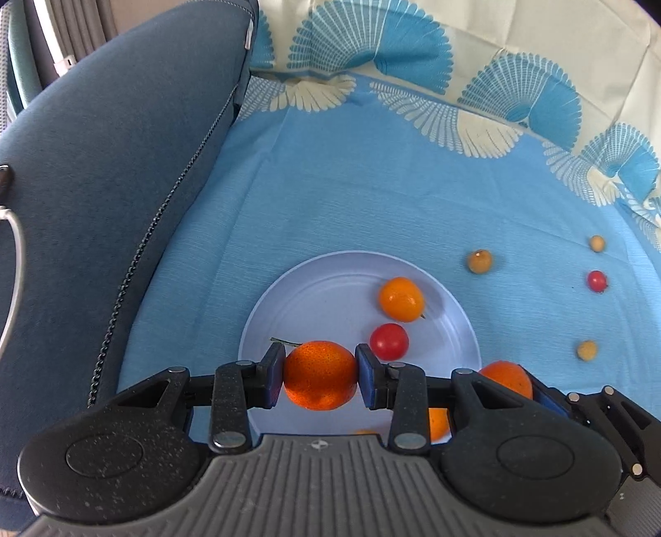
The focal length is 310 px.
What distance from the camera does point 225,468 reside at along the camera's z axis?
5.1cm

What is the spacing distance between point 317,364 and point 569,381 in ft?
1.000

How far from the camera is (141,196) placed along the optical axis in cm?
22.2

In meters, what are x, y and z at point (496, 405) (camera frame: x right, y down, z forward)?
(0.052, 0.038, 0.075)

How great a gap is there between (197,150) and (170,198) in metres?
0.070

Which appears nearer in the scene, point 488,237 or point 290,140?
point 488,237

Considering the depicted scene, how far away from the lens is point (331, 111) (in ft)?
1.286

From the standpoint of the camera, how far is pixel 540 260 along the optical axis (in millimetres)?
310

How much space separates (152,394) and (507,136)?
0.541m

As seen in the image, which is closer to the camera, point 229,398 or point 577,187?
point 229,398

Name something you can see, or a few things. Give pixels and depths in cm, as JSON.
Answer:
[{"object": "red cherry tomato", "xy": [388, 341], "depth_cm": 22.7}, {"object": "pale blue plate", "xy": [289, 298], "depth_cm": 24.5}, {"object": "dark blue cushion", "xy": [103, 186], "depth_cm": 17.8}, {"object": "orange", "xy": [320, 381], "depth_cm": 12.1}, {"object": "tan fruit", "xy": [479, 261], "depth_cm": 28.7}, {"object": "blue cloth", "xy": [351, 198], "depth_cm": 31.9}]

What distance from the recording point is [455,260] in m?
0.300

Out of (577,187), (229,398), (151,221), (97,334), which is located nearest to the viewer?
(229,398)

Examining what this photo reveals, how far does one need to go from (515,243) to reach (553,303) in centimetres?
8.8

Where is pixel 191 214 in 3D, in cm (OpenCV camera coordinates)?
(-12.8, -6.1, 27.8)

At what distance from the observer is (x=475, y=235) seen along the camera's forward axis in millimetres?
317

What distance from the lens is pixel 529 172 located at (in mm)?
379

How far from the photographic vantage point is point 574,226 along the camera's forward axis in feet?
1.124
